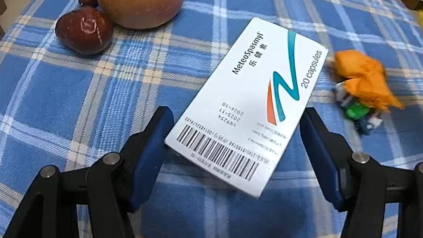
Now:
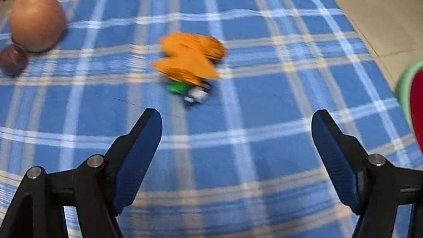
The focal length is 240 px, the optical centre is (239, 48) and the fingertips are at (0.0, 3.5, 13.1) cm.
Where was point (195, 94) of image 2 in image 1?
[373, 121]
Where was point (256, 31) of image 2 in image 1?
[391, 60]
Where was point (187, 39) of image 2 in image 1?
[367, 60]
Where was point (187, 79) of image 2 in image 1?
[382, 106]
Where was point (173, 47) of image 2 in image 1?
[358, 68]
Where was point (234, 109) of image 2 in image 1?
[395, 138]
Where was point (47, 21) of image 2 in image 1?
out of view
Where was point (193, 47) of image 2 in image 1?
[375, 70]
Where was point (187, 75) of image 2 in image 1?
[384, 102]
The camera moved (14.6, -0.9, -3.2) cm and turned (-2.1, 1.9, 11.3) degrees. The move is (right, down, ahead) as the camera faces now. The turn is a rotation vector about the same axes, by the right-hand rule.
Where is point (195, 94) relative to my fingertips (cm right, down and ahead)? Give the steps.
Same point in image 1: (373, 121)
Lens distortion: too large to triangulate
Estimated depth ≈ 19.7 cm
Right of the camera = (x - centre x) · depth / focal length = (195 - 239) · 19.7 / 240 = -3.6 cm
Down from the camera = (y - centre y) · depth / focal length = (94 - 48) · 19.7 / 240 = 3.8 cm
Offset = (right, down, depth) - fingertips = (-3.6, 3.8, 19.7) - (0.0, 3.5, 13.1) = (-3.6, 0.3, 6.6) cm
If I closed now, would that point be between the fingertips? no
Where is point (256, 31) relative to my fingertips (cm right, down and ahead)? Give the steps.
Same point in image 1: (391, 60)
Lens distortion: too large to triangulate
Estimated depth ≈ 27.3 cm
Right of the camera = (x - centre x) · depth / focal length = (256 - 239) · 27.3 / 240 = 1.9 cm
Down from the camera = (y - centre y) · depth / focal length = (31 - 48) · 27.3 / 240 = -1.9 cm
Offset = (right, down, depth) - fingertips = (1.9, -1.9, 27.3) - (0.0, 3.5, 13.1) = (1.9, -5.4, 14.2) cm
If I closed now, would that point be between the fingertips? no
